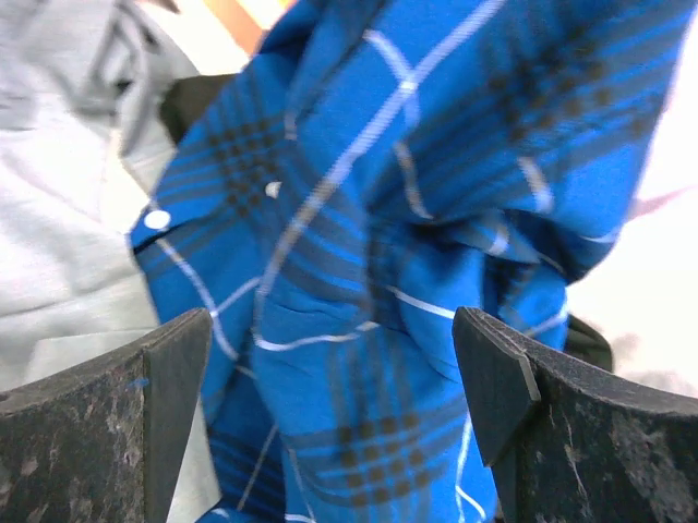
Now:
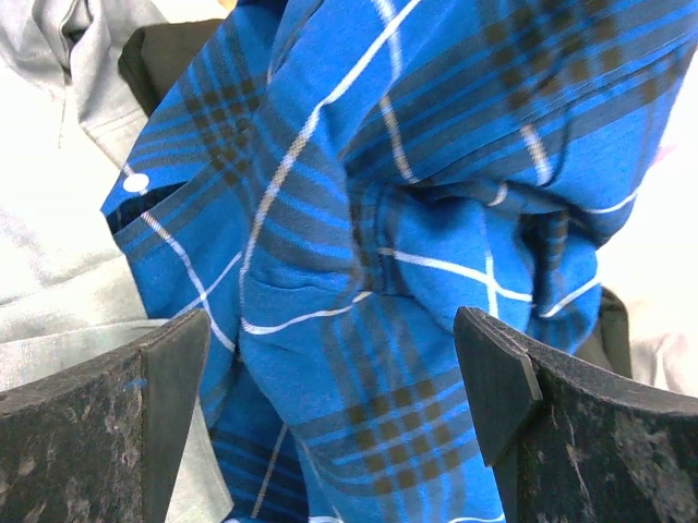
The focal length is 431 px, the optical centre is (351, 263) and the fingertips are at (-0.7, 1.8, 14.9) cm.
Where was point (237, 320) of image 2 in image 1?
[247, 335]
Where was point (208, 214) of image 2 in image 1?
[220, 241]
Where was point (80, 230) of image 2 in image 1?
[108, 250]
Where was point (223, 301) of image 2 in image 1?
[234, 318]
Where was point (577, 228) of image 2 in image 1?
[550, 267]
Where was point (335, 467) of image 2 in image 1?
[318, 479]
